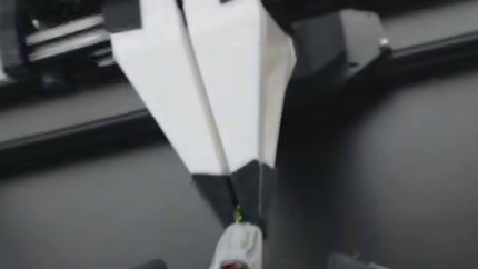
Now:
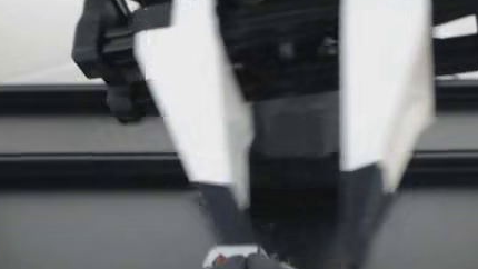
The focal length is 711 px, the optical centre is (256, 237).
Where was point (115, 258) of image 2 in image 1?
[133, 209]
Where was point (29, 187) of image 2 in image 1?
[44, 165]
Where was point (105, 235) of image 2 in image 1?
[121, 191]
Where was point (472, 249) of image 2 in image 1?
[473, 127]
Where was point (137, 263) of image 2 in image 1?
[155, 210]
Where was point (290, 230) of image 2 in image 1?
[294, 149]
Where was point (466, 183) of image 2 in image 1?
[458, 68]
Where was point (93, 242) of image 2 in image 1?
[112, 200]
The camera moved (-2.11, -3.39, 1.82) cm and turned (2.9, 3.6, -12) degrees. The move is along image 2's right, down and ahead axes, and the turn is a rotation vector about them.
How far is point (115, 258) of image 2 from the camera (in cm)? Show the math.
Match in image 1: (133, 209)
Lens distortion: small
Corrected for the turn = (133, 209) rotated by (-2.9, -3.6, 12) degrees = (92, 215)
Parallax in y = 215 - 258 = -43 px
Pixels from centre = 215 - 237 = -22 px
Depth = (focal length × move down - pixels from centre × move ahead) / parallax = (711 × (-3.39) - (-22) × 1.82) / (-43) = (-2410.29 - (-40.04)) / (-43) = -2370.25 / (-43) = 55.1 cm
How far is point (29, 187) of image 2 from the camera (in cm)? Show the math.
Match in image 1: (44, 165)
Lens distortion: small
Corrected for the turn = (44, 165) rotated by (-2.9, -3.6, 12) degrees = (12, 152)
Parallax in y = 152 - 187 = -35 px
Pixels from centre = 152 - 237 = -85 px
Depth = (focal length × move down - pixels from centre × move ahead) / parallax = (711 × (-3.39) - (-85) × 1.82) / (-35) = (-2410.29 - (-154.7)) / (-35) = -2255.59 / (-35) = 64.4 cm
